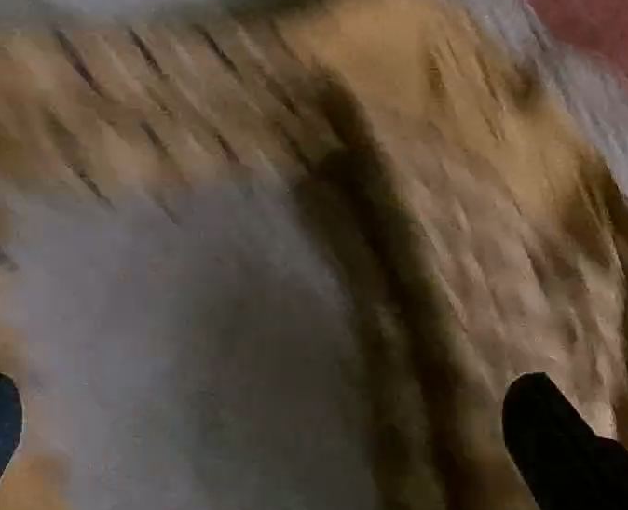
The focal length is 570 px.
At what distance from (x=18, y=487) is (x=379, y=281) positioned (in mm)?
189

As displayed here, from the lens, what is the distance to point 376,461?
0.219 m

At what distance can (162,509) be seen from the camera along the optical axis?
0.529 feet

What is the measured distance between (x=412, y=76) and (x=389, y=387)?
251mm

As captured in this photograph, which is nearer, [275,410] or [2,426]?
[2,426]

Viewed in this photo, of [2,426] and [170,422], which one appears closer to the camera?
[2,426]

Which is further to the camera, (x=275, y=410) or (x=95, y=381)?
(x=275, y=410)

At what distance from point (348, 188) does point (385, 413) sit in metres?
0.120

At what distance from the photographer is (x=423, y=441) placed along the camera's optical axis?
0.233 m

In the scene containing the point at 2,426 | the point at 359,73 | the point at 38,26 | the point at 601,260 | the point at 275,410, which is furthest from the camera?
the point at 601,260

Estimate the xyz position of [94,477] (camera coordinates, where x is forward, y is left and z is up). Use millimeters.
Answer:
(153, 64, -68)

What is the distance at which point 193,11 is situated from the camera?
1.050 feet

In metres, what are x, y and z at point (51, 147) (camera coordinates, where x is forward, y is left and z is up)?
(0.179, 0.089, 0.036)

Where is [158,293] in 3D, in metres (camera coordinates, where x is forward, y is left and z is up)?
(0.197, 0.055, -0.014)

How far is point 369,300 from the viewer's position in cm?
26.5

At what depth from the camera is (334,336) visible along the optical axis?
0.240m

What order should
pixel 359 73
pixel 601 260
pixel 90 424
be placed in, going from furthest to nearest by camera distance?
pixel 601 260, pixel 359 73, pixel 90 424

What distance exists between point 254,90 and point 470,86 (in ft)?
0.741

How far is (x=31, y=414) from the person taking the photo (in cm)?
14.8

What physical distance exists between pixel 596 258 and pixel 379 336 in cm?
29.0

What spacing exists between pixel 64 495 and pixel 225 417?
0.204 ft

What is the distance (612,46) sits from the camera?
18.97 inches

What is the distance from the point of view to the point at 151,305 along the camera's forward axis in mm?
193
